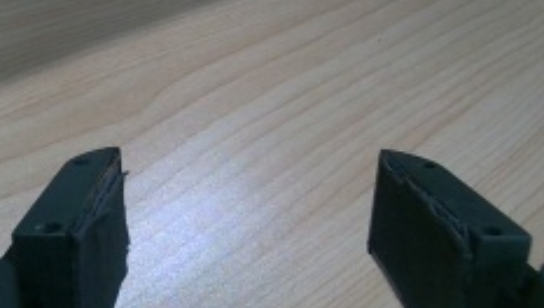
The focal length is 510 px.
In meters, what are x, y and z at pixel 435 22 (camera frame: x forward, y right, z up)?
(0.264, 0.079, 0.064)

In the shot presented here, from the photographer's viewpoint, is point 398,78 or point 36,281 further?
point 398,78

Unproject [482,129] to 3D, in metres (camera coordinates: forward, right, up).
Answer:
(0.230, 0.089, 0.010)

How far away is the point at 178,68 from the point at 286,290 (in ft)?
0.31

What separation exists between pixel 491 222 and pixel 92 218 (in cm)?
6.3

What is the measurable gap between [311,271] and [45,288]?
0.10m

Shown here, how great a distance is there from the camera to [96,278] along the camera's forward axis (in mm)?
84

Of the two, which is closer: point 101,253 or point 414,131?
point 101,253

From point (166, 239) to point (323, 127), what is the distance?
0.08m

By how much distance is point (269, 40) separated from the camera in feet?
0.72

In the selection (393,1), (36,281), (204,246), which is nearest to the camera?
(36,281)

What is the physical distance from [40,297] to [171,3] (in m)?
0.16

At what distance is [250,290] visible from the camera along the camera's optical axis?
153mm

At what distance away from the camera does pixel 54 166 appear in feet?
0.51

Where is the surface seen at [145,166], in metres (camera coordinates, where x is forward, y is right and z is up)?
(0.166, -0.042, -0.004)

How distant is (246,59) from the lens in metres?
0.21

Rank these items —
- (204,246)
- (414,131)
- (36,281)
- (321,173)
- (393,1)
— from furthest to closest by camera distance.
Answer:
(393,1), (414,131), (321,173), (204,246), (36,281)

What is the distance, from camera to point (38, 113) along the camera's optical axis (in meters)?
0.16

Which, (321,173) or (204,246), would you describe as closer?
(204,246)

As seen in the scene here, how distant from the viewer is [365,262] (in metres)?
0.17

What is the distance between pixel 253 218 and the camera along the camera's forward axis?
16.8 cm

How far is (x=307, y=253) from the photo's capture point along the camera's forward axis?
0.17m
